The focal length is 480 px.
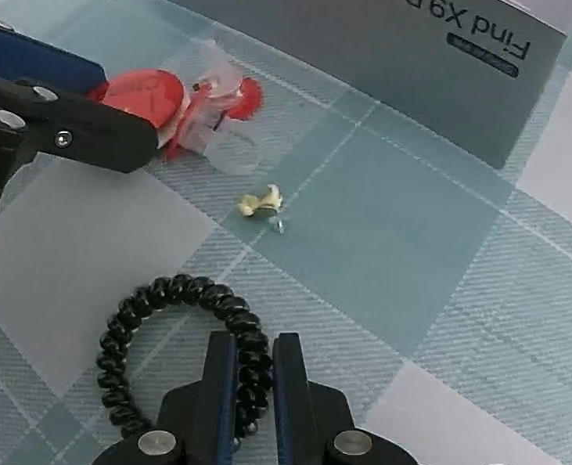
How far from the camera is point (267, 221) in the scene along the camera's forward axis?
0.483ft

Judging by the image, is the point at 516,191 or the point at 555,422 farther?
the point at 516,191

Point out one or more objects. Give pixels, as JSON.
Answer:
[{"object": "black spiral hair tie", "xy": [181, 298]}]

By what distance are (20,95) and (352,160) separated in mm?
103

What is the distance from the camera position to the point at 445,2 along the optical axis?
0.377 ft

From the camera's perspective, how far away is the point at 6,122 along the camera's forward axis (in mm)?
94

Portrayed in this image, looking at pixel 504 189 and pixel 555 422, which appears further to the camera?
pixel 504 189

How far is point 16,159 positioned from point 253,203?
7.2 centimetres

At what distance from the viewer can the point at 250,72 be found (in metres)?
0.176

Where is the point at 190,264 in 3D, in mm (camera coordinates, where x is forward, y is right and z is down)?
(142, -28, 10)

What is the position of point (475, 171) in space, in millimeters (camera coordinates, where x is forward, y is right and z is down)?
(151, 63, -20)

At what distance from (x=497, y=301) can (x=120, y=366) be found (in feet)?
0.358

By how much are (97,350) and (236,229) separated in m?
0.056

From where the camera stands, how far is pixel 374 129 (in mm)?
160

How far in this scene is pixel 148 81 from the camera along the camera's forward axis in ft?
0.487

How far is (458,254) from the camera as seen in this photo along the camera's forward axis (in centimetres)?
13.9

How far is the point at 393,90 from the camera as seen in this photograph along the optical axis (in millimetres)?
156
